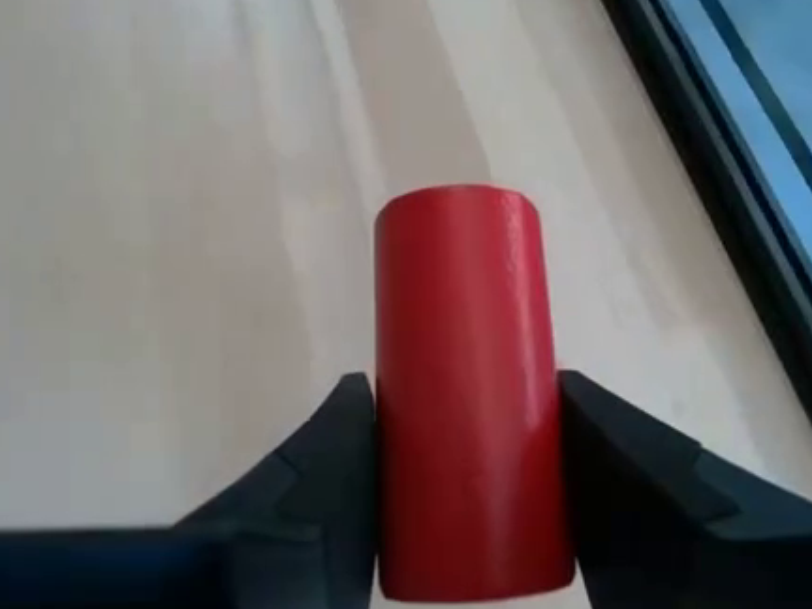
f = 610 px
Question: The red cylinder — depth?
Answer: 0.081 m

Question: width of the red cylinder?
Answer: 0.027 m

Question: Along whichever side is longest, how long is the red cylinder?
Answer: 0.060 m

